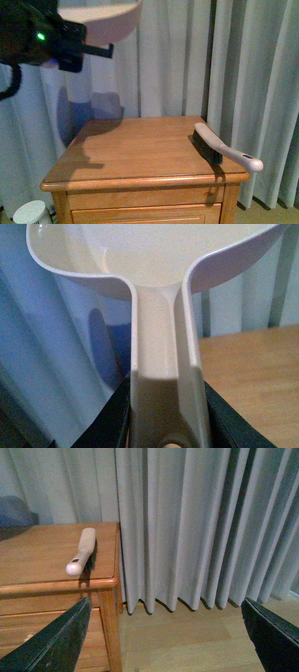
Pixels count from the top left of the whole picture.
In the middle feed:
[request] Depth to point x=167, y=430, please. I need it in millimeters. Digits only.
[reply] 86
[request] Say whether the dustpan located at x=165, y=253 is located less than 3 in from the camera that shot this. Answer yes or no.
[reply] no
